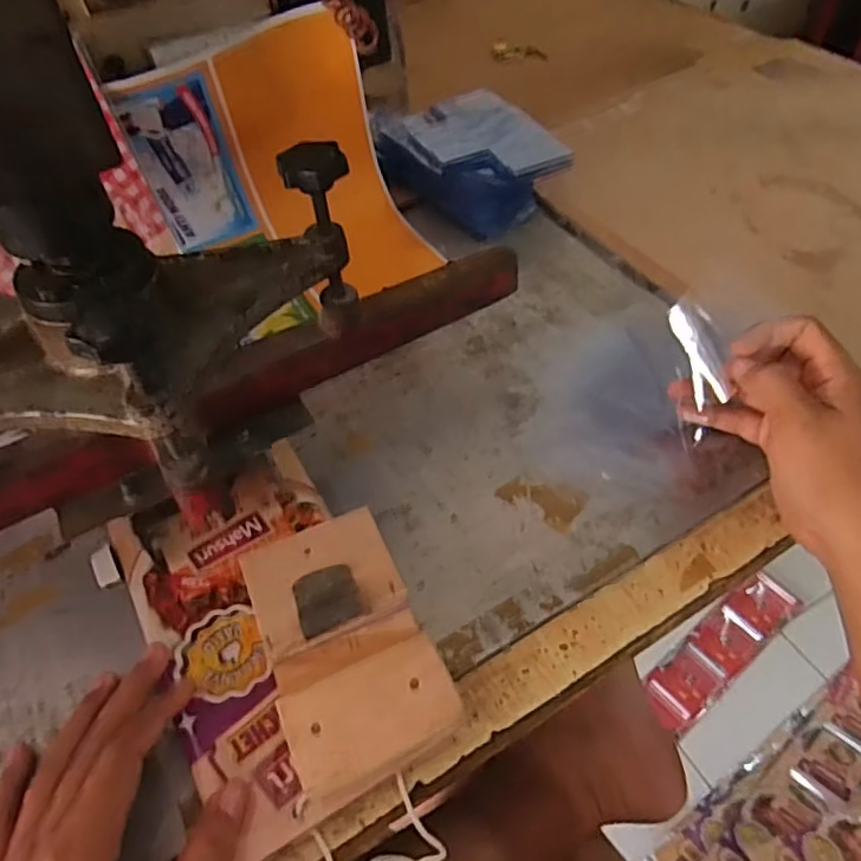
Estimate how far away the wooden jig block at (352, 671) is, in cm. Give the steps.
Opposite edges: (298, 533), (393, 768)
Real size ≈ 13.0 cm
Size in the image = √((393 − 298)² + (768 − 533)²) = 253 px
Focal length ≈ 670 px
Depth = focal length × real size ÷ size in the image = 670 × 13.0 ÷ 253 = 34.4 cm
